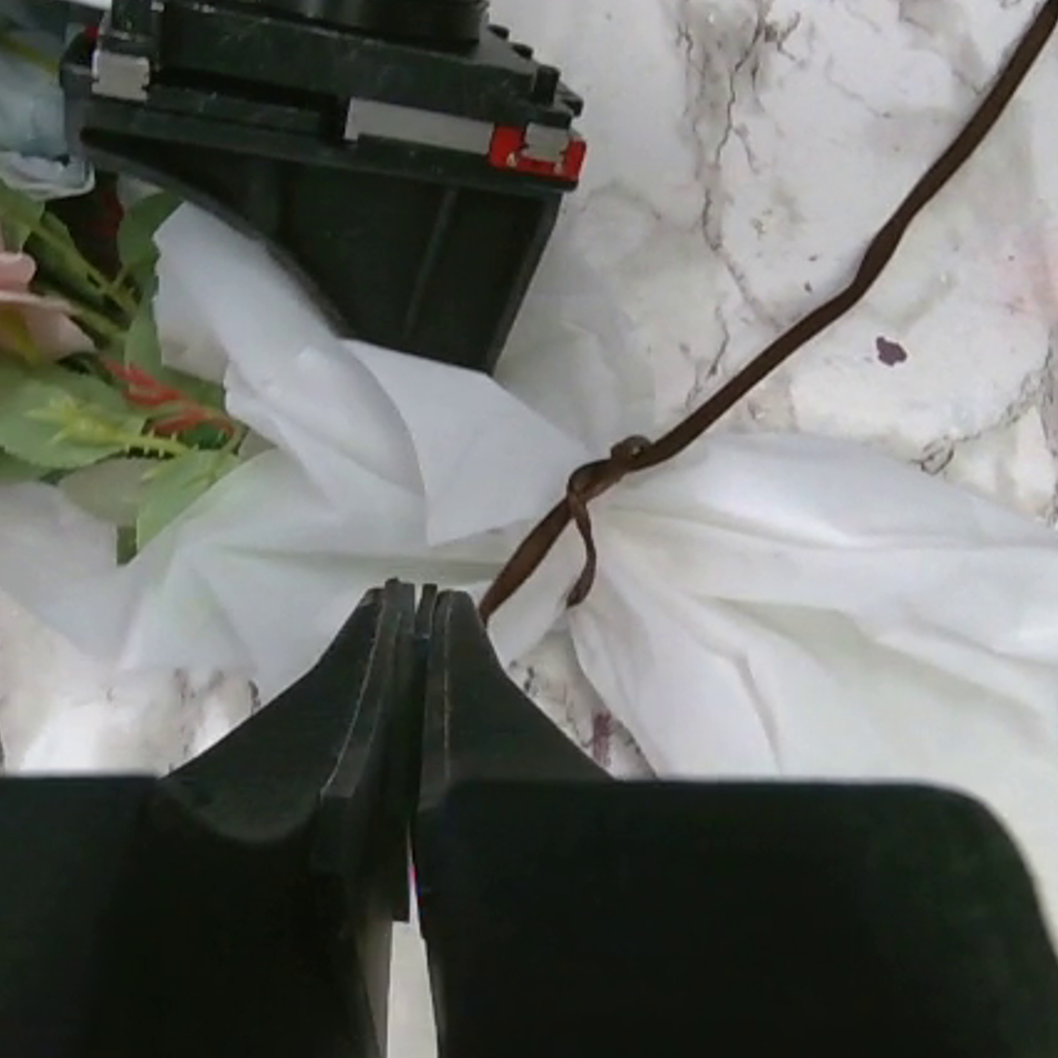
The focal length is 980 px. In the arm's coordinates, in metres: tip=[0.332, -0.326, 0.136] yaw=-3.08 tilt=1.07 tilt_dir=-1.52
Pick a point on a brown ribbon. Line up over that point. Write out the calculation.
Brown ribbon: at (632, 455)
Spot straight below the gripper: (431, 646)
Offset right in the picture ≈ 0.048 m
Offset up in the picture ≈ 0.042 m
Picture right, in the arm's axes = (cos(yaw), sin(yaw)) = (cos(-3.08), sin(-3.08)) = (-0.998, -0.062)
Picture up, in the arm's axes = (-sin(yaw), cos(yaw)) = (0.062, -0.998)
Move = offset right · picture right + offset up · picture up = 0.048 · (-0.998, -0.062) + 0.042 · (0.062, -0.998) = (-0.045, -0.045) m
New position = tip + move = (0.332, -0.326) + (-0.045, -0.045) = (0.287, -0.371) m
Length of the move = √((-0.045)² + (-0.045)²) = 0.064 m
Lined up before moving (within 0.02 m)? 0.064 ≥ 0.02, so no
